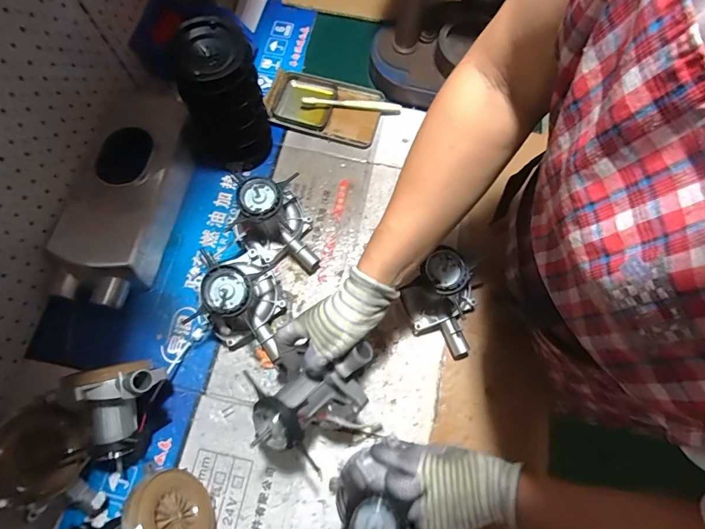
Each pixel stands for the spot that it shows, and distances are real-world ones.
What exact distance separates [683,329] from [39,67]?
69.4cm

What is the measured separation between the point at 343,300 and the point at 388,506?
223mm

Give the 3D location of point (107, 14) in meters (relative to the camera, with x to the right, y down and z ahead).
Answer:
(-0.382, -0.390, 0.600)

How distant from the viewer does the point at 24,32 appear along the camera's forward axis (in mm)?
467

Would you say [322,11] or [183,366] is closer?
[183,366]

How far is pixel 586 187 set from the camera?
0.215 metres

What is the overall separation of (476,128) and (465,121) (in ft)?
0.035

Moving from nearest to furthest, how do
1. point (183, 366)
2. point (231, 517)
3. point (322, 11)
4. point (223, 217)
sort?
point (231, 517), point (183, 366), point (223, 217), point (322, 11)

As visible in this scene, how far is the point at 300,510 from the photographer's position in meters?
0.497

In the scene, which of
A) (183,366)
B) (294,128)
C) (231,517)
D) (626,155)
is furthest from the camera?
(294,128)

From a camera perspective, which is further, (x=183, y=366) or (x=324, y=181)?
(x=324, y=181)

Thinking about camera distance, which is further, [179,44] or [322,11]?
[322,11]

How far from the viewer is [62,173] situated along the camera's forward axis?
1.813 feet

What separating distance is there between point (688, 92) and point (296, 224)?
0.495 m

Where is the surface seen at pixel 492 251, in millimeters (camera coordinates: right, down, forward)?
(225, -21, 629)

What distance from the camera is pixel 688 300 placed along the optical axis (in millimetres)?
168

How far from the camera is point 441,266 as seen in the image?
0.508 m

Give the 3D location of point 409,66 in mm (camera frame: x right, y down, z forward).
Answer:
(100, -350, 692)

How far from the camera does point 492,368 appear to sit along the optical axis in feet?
1.843

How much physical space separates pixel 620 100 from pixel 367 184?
488 millimetres

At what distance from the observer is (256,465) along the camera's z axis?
51.0 cm

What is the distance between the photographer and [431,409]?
1.778 ft

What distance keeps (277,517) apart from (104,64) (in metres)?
0.706
